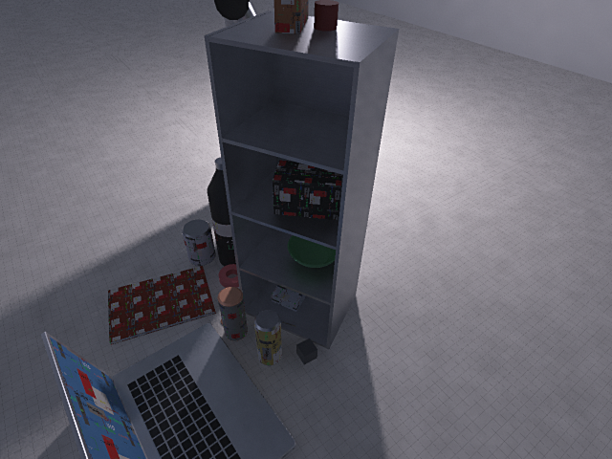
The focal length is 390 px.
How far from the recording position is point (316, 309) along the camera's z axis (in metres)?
0.95

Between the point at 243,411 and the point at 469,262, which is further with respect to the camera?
the point at 469,262

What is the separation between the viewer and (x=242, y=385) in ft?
2.60

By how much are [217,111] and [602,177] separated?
1501 millimetres

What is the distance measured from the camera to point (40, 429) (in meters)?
0.73

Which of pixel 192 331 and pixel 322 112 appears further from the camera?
pixel 192 331

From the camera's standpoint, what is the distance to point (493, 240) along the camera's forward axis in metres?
1.16

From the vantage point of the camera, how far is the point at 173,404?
0.76 meters

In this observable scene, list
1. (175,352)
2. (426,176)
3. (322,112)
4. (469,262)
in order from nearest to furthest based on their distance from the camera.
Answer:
(322,112), (175,352), (469,262), (426,176)

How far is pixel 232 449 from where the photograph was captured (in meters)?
0.70

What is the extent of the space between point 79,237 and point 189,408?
66.6 cm

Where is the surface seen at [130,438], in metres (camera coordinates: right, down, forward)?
(-0.306, 0.365, 0.675)

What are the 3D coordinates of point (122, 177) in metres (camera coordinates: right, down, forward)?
(-0.652, -0.186, 1.378)

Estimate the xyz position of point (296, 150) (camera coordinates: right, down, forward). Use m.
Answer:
(-0.014, -0.124, 0.610)

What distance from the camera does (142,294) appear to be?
970mm

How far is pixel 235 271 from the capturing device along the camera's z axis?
1029mm

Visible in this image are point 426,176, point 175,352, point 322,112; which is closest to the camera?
point 322,112

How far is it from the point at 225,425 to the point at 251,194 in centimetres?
44.6

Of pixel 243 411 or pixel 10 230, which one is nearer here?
pixel 243 411

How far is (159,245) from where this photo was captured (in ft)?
3.67

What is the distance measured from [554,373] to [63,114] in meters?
2.05

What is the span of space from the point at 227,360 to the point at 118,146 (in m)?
1.10

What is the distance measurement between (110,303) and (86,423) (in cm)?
42.5
